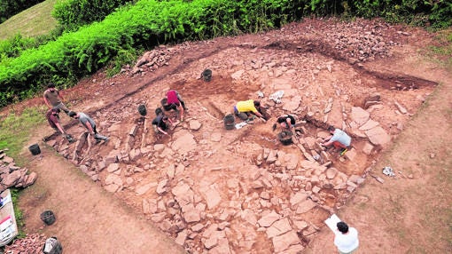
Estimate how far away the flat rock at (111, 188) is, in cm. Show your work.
Opposite edges: (105, 185), (118, 189)
Real span ≈ 34.8 cm
Apparent span = √((118 − 105)² + (189 − 185)²) = 14 px
Focal length ≈ 310 px
Depth = focal length × real span ÷ apparent span = 310 × 34.8 ÷ 14 = 770.6 cm
